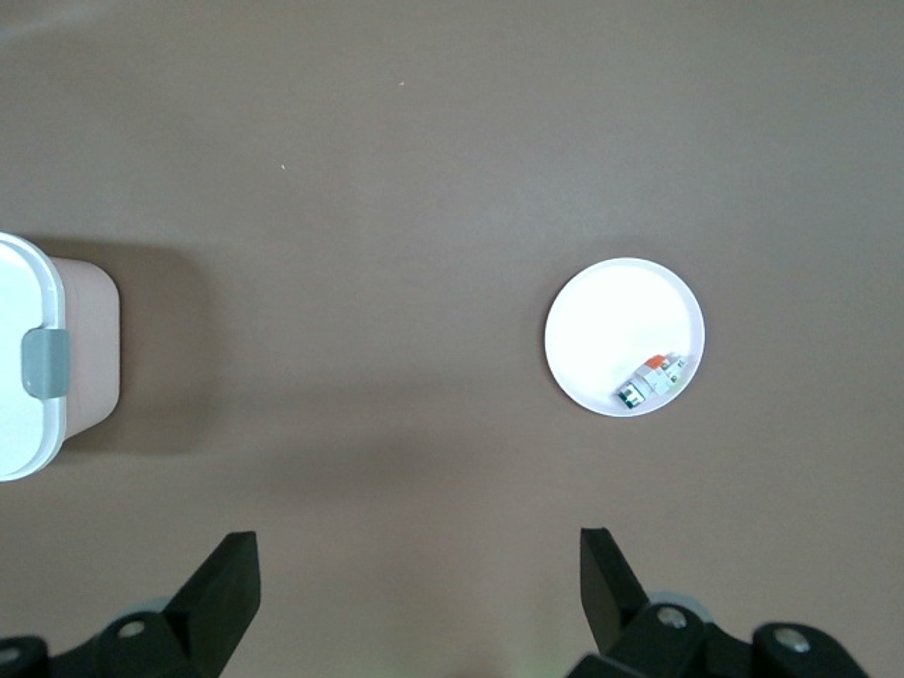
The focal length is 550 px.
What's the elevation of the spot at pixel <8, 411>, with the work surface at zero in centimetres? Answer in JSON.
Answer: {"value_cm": 15.8}
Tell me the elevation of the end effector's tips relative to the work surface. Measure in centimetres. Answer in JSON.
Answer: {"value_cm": 49.4}
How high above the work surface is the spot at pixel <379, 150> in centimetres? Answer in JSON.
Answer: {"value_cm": 0.0}
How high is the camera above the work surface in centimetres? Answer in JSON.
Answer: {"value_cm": 65.1}
